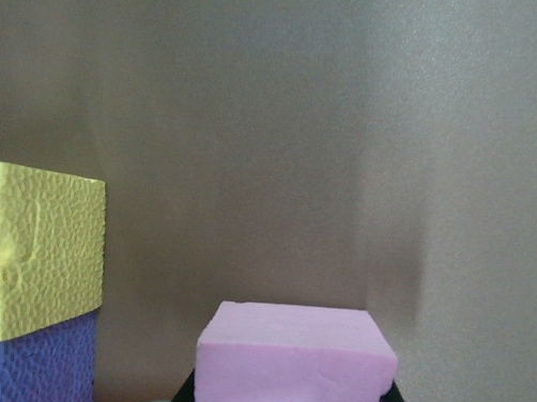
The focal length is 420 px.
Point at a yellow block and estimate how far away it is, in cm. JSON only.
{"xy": [40, 218], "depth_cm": 14.7}
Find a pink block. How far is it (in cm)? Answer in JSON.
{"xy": [293, 377], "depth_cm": 12.3}
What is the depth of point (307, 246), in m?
0.18
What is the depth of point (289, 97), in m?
0.18
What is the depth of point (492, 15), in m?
0.18
